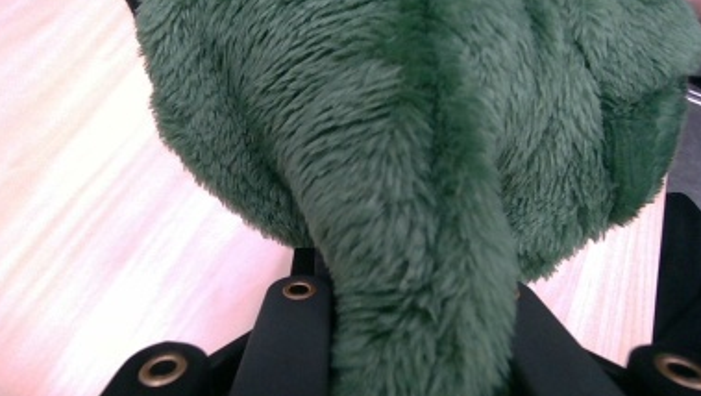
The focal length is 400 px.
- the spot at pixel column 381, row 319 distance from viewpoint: 2.6 in
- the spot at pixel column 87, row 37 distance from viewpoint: 12.1 in
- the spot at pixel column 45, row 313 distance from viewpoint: 8.8 in
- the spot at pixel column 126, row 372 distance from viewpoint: 2.4 in
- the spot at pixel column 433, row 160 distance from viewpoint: 2.7 in
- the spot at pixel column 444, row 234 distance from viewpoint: 2.6 in
